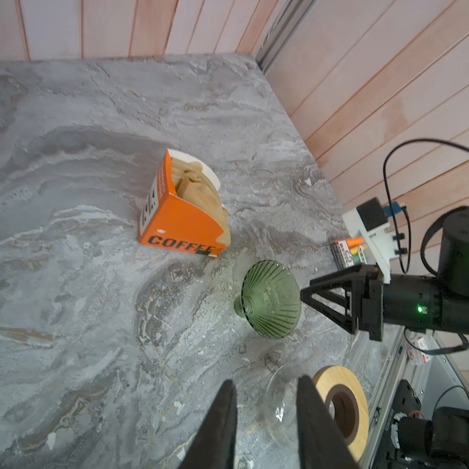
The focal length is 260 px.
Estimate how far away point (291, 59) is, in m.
0.635
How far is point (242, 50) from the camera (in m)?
0.602
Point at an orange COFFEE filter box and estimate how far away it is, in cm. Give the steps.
Pixel: (176, 225)
Edges: (180, 251), (198, 159)
Apparent size = √((198 - 180)² + (251 - 159)²) = 94 px
Physical size ≈ 12.0 cm
Depth = focal length · physical size / apparent size = 260 · 12.0 / 94 = 33.2 cm
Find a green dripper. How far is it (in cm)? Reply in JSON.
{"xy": [270, 284], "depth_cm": 36.2}
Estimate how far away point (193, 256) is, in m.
0.384
